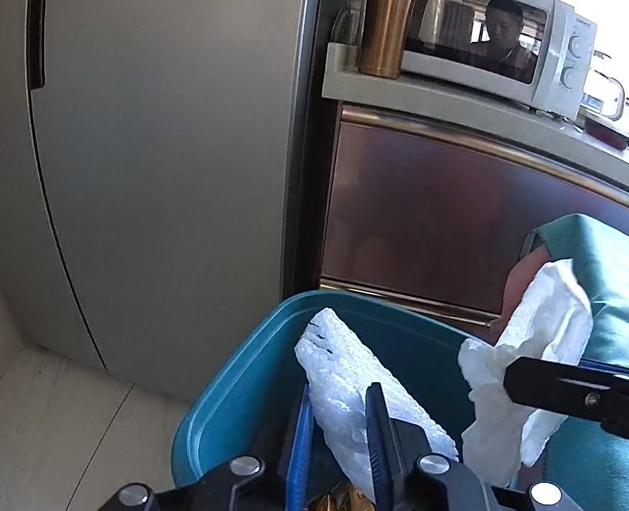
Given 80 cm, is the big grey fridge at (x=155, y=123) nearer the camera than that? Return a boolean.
True
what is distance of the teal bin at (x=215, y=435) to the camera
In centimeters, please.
20.5 cm.
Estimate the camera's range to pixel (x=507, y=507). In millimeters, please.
58 mm.
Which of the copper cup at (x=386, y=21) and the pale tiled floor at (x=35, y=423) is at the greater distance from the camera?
The pale tiled floor.
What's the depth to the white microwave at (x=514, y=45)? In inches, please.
21.4 in.
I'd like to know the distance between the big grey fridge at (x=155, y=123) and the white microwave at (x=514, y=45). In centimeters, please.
64.0 cm.
